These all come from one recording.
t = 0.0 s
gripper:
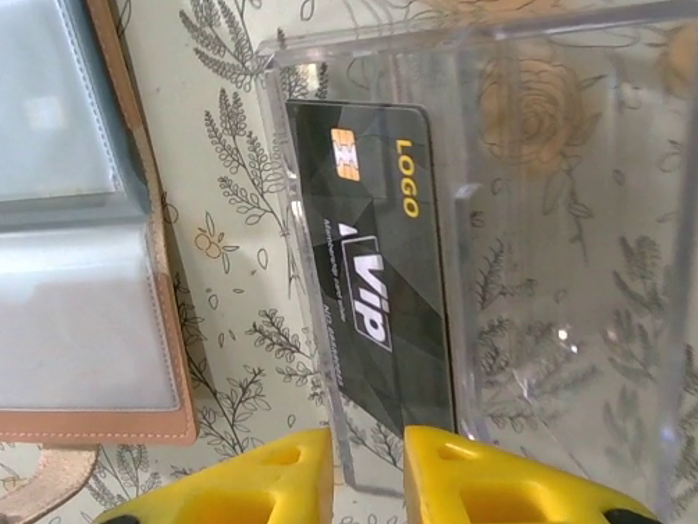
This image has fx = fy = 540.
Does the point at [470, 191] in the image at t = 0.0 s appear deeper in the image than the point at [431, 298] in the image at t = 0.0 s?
yes
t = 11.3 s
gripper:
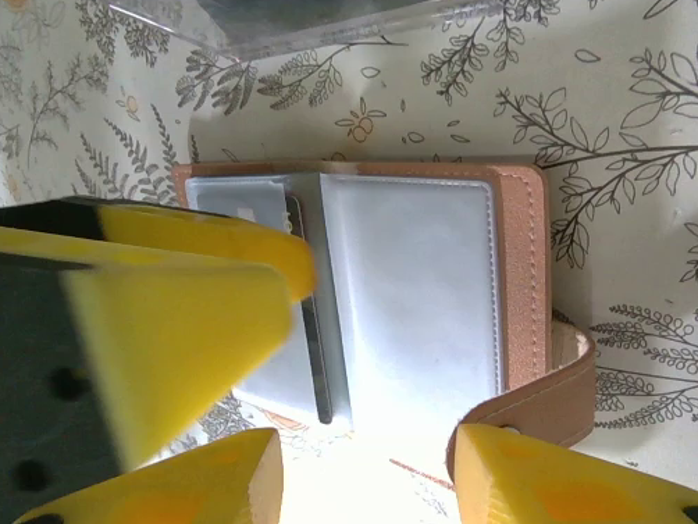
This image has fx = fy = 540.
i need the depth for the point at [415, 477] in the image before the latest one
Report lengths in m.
0.074 metres
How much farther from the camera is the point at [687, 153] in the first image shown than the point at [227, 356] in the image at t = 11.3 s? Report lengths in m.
0.027 metres
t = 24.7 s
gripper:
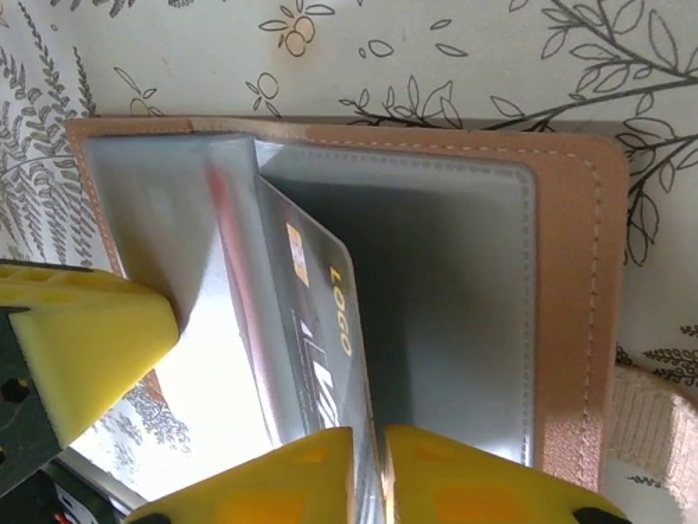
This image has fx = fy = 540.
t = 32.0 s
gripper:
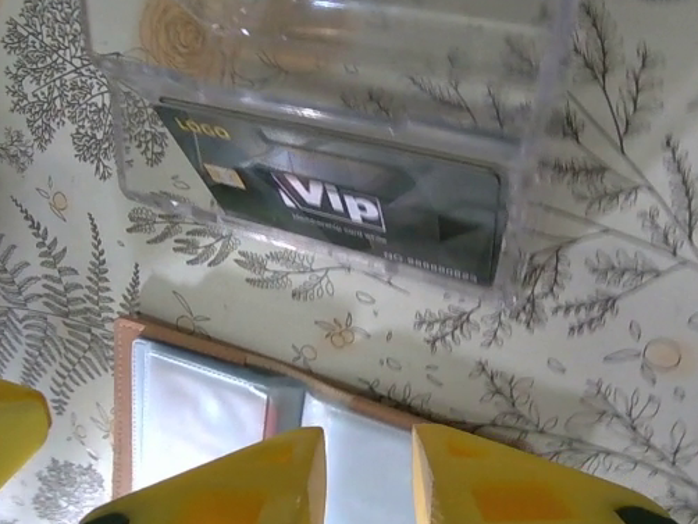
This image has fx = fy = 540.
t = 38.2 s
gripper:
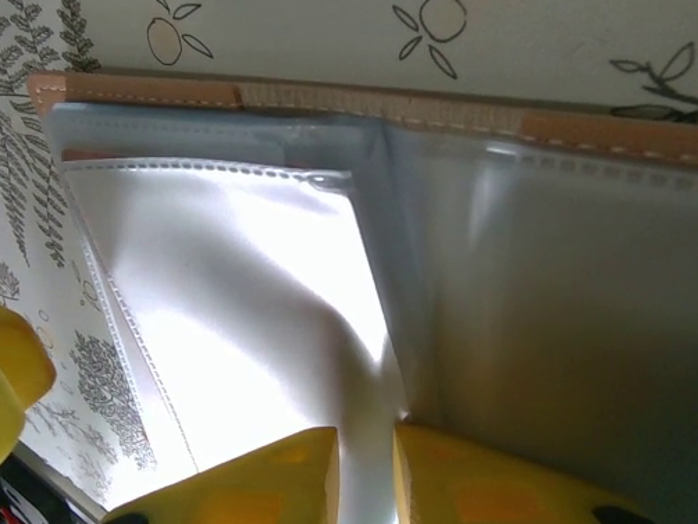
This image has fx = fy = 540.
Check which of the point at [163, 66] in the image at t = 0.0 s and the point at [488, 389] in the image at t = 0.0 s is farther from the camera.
the point at [488, 389] in the image at t = 0.0 s
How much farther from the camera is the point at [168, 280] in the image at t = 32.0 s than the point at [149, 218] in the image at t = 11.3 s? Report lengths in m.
0.057 metres
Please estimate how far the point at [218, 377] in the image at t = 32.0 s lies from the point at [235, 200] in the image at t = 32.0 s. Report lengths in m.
0.067 metres
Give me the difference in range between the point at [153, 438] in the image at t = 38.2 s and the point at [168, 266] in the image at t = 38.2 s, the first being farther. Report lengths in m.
0.069 metres
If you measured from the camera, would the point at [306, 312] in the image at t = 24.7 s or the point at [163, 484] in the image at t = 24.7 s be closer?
the point at [306, 312] in the image at t = 24.7 s
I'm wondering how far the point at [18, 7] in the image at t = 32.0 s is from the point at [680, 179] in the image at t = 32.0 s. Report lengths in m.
0.233 metres
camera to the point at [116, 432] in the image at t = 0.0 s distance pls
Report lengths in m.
0.181 metres
